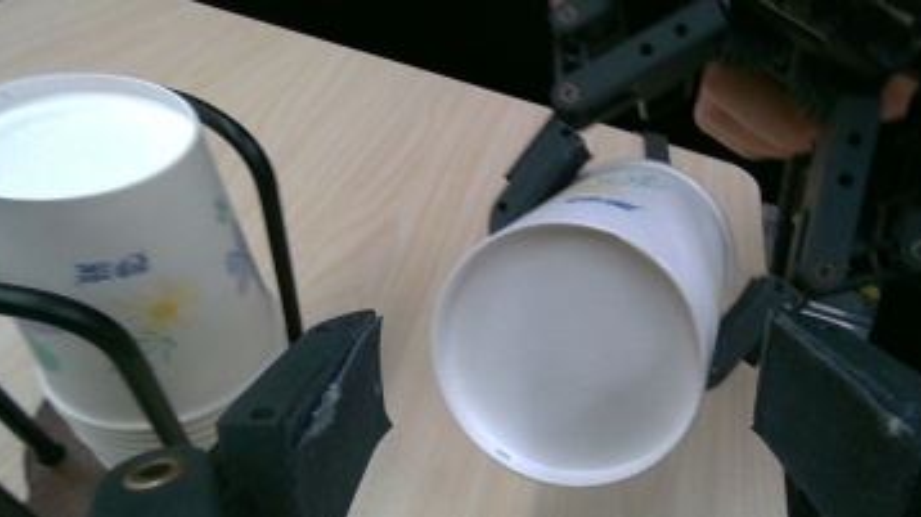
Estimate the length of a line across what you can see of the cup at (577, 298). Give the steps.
Physical size: about 5.1 cm
Opposite edges: (525, 216), (672, 446)
Size in the image = sqrt((672 - 525)^2 + (446 - 216)^2) = 273 px
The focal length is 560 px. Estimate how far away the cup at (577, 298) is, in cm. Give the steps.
Depth = focal length * physical size / size in the image = 560 * 5.1 / 273 = 10.5 cm
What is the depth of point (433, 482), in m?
0.239
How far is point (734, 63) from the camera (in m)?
0.149
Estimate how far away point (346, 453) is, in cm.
8.3
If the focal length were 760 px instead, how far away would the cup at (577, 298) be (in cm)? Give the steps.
Depth = focal length * physical size / size in the image = 760 * 5.1 / 273 = 14.2 cm
